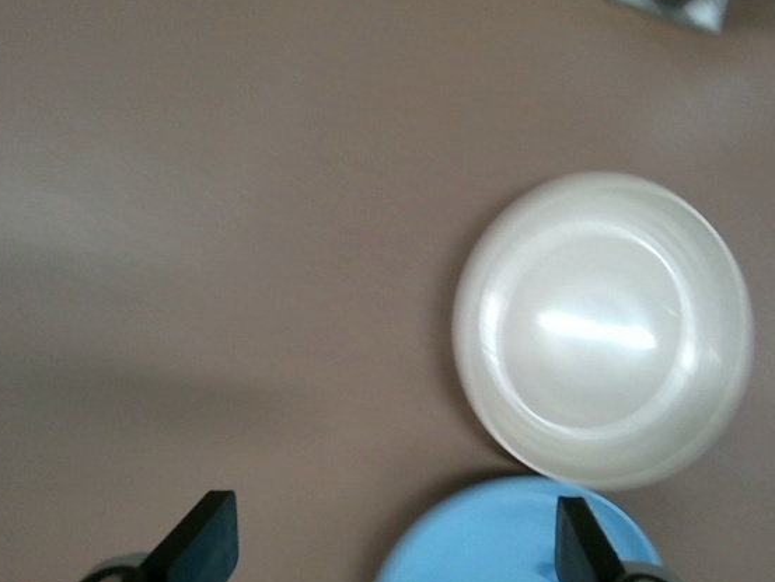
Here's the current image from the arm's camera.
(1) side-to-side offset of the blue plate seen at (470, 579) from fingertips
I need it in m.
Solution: From here, 0.035 m to the right.
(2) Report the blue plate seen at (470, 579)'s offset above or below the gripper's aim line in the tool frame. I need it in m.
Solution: Move 0.125 m down.
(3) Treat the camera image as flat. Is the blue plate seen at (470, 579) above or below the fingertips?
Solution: The blue plate seen at (470, 579) appears below the fingertips in the camera image.
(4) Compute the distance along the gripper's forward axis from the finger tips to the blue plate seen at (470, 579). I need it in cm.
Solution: The blue plate seen at (470, 579): 17.7 cm.
